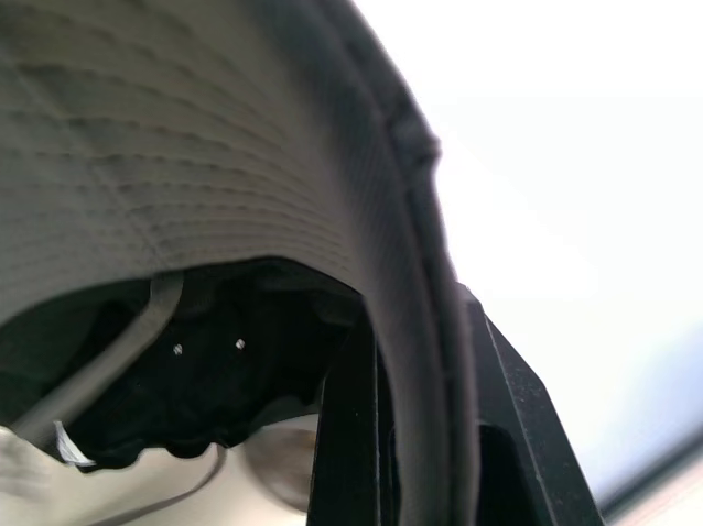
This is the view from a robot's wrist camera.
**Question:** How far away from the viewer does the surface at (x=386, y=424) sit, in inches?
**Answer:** Around 2.6 inches.

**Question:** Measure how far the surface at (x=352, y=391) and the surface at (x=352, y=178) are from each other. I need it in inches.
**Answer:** Around 1.8 inches.

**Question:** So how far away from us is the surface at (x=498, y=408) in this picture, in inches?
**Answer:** Around 2.6 inches.

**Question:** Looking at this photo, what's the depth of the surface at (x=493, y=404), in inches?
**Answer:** Around 2.6 inches.

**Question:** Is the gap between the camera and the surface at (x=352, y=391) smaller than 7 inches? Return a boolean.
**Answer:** True

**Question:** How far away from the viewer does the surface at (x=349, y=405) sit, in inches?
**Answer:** Around 2.7 inches.

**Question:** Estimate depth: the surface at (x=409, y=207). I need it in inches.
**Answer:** Around 2.6 inches.

